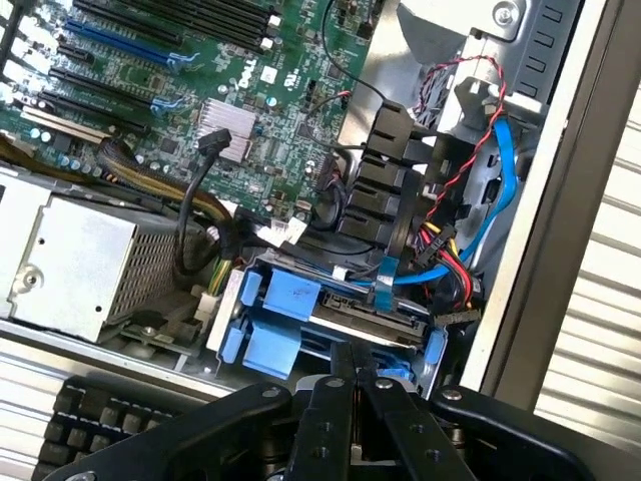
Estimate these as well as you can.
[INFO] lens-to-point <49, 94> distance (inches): 12.9
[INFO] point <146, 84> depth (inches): 13.4
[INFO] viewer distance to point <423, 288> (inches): 10.5
